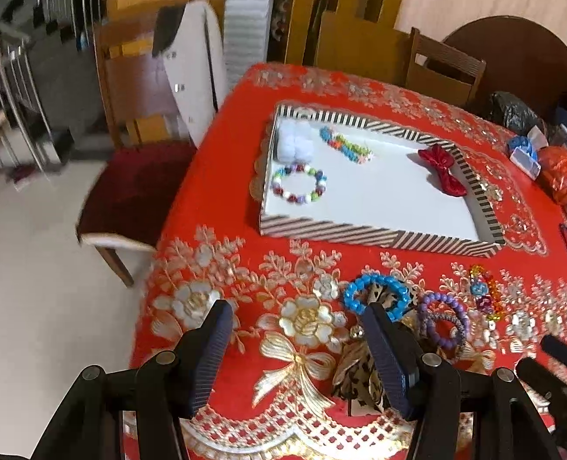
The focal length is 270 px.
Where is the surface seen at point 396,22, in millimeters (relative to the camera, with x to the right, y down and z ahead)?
(481, -932, 845)

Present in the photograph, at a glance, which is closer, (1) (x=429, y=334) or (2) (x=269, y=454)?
(2) (x=269, y=454)

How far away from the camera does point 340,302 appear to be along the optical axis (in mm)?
251

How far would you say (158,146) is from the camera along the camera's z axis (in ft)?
2.838

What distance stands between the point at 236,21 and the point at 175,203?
100.3 centimetres

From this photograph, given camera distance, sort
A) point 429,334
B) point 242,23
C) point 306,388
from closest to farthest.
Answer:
1. point 306,388
2. point 429,334
3. point 242,23

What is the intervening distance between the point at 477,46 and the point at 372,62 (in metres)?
0.561

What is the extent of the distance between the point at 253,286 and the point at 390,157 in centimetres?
30.3

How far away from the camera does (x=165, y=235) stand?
281 mm

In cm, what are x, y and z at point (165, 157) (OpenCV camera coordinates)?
(-40.0, -24.7, 82.5)

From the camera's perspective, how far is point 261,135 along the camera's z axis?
40.2 centimetres

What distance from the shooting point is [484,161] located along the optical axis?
1.547 feet

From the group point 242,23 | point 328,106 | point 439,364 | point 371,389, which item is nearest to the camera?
point 439,364

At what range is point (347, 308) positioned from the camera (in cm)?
24.6

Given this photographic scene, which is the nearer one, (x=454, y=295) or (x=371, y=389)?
(x=371, y=389)

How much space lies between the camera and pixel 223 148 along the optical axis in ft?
1.226

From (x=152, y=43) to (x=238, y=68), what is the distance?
0.462m

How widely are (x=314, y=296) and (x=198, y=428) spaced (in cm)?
16.4

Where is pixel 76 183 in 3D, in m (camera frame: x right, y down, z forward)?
(-1.318, -0.310, 1.318)

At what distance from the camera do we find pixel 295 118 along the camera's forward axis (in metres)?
0.404

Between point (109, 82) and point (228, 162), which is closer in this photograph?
point (228, 162)

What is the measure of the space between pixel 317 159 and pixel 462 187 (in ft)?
0.799

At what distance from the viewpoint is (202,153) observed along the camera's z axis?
1.201ft
